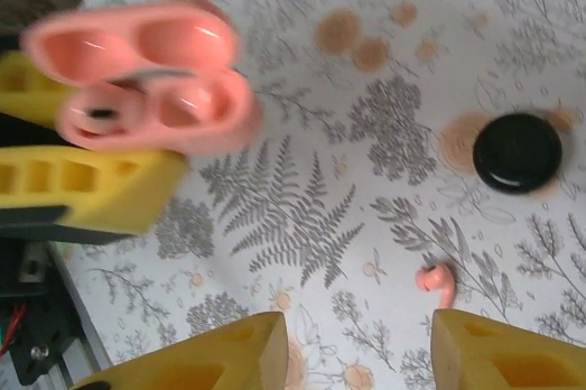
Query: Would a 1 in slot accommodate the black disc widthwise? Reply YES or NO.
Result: NO
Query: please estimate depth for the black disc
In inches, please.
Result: Approx. 9.7 in
